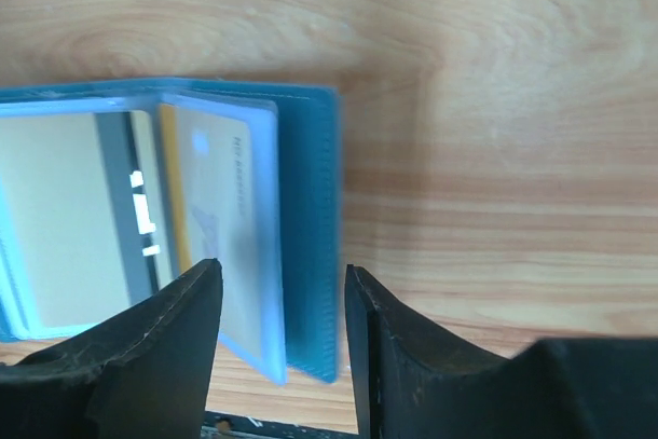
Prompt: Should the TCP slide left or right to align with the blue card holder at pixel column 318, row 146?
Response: right

